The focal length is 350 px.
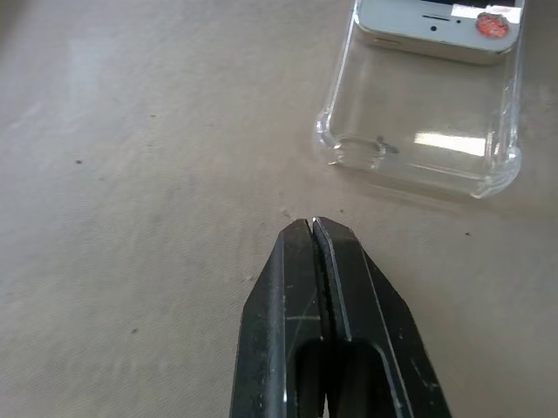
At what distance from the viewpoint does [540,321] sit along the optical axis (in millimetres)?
97

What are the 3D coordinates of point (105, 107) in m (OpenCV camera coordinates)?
(-0.068, -0.040, 0.133)

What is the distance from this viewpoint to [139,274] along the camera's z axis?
110mm

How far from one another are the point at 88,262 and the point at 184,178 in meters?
0.042

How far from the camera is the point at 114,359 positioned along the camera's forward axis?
10.2 cm

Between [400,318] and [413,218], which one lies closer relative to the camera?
[400,318]

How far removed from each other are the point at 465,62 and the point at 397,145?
0.142 feet

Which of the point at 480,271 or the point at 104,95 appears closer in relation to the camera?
the point at 480,271

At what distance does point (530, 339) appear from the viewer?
3.76 inches

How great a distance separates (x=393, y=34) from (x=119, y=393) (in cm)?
14.4

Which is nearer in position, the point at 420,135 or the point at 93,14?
the point at 420,135

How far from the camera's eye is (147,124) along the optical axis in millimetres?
132

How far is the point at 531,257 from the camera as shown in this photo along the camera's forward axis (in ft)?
0.322

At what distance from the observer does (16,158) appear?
0.405ft

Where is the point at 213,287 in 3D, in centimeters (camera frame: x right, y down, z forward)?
(-2.0, 2.4, 10.6)

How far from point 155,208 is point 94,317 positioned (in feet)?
0.129

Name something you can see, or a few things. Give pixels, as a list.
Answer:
- case [425,144]

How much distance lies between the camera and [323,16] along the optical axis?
13.4 centimetres
